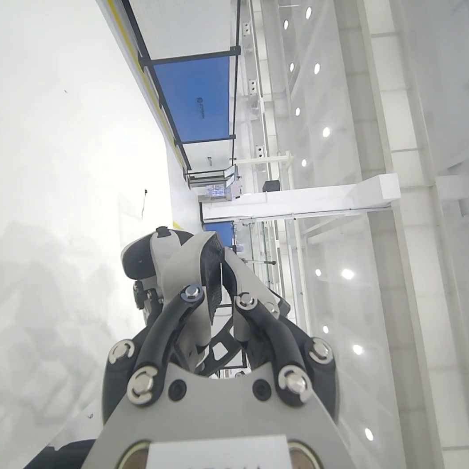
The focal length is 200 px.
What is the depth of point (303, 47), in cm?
380.6
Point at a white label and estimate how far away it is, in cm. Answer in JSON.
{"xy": [253, 451], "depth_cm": 5.0}
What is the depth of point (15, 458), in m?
0.138
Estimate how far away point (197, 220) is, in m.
4.486
